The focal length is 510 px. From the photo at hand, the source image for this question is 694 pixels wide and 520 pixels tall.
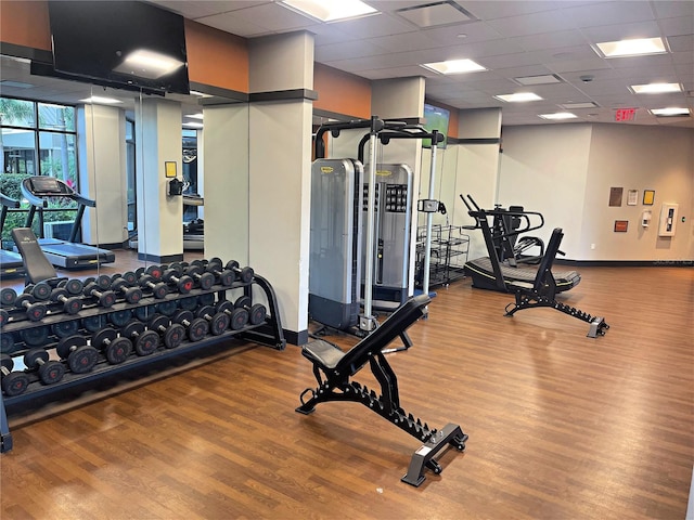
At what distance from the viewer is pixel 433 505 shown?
99.0 inches

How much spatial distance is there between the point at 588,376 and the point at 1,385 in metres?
4.28

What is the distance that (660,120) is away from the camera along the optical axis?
9398 millimetres

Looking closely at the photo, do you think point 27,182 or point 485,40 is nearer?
point 27,182

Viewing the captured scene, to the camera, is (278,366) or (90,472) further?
(278,366)

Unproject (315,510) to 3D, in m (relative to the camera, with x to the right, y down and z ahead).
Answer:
(-0.15, 1.20, 2.44)

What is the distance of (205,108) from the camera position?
4.98 metres

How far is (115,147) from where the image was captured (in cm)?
409

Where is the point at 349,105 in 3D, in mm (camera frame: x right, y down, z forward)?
(32, -1849, 6133)

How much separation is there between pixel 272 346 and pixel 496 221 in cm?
481

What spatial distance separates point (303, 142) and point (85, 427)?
109 inches

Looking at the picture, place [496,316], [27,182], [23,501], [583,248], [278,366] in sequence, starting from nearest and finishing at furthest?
[23,501] < [27,182] < [278,366] < [496,316] < [583,248]

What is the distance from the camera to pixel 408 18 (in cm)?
405

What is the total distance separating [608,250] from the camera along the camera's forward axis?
10500mm

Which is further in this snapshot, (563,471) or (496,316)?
(496,316)

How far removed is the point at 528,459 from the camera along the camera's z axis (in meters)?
2.96

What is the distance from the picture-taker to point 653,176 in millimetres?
10398

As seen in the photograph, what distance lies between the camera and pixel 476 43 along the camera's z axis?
4.71 m

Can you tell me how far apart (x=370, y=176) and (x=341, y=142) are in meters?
1.75

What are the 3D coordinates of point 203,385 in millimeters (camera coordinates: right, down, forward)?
(-1084, 945, 3865)

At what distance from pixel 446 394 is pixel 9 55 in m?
3.67

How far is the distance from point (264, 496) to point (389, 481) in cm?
66

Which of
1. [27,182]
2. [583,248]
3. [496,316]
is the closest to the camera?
[27,182]
